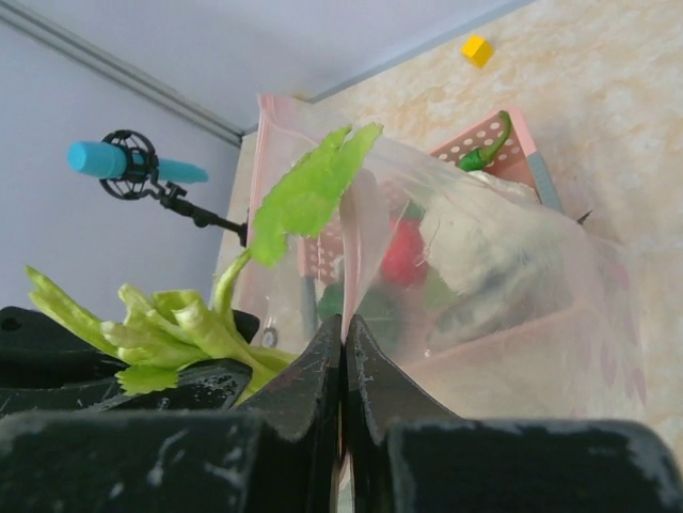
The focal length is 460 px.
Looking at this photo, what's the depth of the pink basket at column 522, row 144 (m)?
0.402
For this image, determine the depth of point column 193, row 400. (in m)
0.166
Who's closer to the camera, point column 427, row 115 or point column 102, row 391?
point column 102, row 391
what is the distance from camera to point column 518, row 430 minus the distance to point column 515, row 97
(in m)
-0.488
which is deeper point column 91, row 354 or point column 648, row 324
point column 648, row 324
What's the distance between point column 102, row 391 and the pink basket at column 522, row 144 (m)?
0.368
